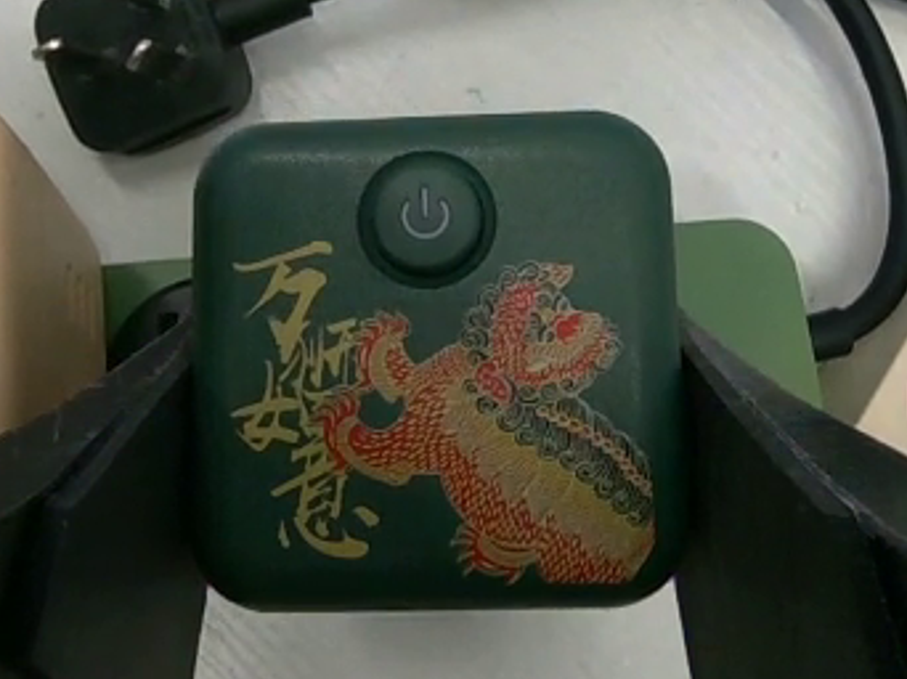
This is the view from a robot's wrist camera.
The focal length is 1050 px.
Input: Is the width of the dark green cube at (438, 425) over 0.04 metres?
A) Yes B) No
Output: A
Input: In terms of the image's left and right, which way does the plug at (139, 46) go to reach the dark green cube at (438, 425)?
A) left B) right
Output: B
Input: which way does the plug move in the image to get to the dark green cube at (438, 425), up or down?
A) up B) down
Output: B
Input: Can you tell whether the plug is farther from the camera or closer to it than the dark green cube at (438, 425)?
A) closer B) farther
Output: B
